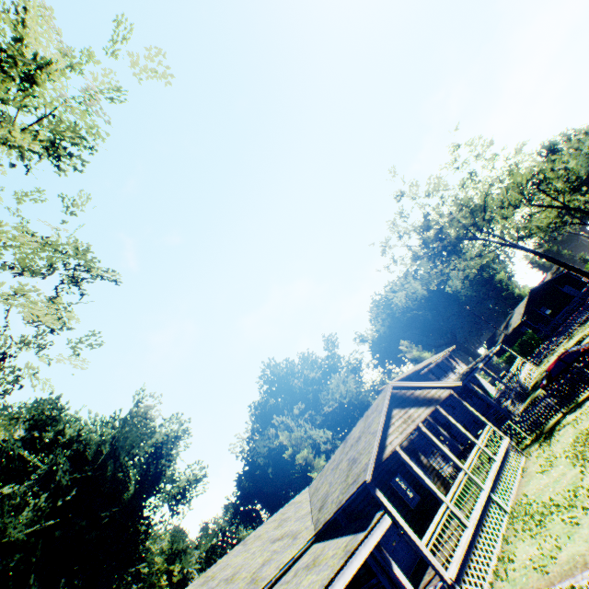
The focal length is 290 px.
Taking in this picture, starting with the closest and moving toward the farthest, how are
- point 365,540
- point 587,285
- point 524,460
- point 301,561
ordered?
1. point 365,540
2. point 301,561
3. point 524,460
4. point 587,285

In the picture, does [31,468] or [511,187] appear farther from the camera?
[511,187]

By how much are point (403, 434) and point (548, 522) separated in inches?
204

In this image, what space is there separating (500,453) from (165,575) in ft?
216

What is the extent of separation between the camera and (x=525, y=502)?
1186 cm

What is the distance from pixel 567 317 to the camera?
4869cm

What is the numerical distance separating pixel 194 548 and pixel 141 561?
32226 mm

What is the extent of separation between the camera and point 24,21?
6957 mm

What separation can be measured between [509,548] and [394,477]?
7693 millimetres

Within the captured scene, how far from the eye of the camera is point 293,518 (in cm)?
1543

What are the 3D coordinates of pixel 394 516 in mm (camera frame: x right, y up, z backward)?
(3449, -7677, -10172)

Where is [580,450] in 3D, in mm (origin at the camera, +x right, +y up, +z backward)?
(10954, -5980, -11289)

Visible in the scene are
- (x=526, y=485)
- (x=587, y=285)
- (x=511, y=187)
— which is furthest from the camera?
(x=511, y=187)

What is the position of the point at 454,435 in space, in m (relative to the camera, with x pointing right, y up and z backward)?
(14.34, -12.69, -26.45)

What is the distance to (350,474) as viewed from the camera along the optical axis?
482 inches

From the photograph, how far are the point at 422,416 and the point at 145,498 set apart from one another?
37.3 metres

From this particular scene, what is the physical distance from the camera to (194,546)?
60.6 metres

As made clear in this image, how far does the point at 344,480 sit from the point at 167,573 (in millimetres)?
64407

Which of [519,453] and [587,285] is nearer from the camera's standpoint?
[519,453]

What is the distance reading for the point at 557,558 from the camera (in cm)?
797

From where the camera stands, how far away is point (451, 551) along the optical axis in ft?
32.7

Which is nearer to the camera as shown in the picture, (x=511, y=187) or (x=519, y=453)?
(x=519, y=453)

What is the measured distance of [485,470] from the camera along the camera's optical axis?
540 inches
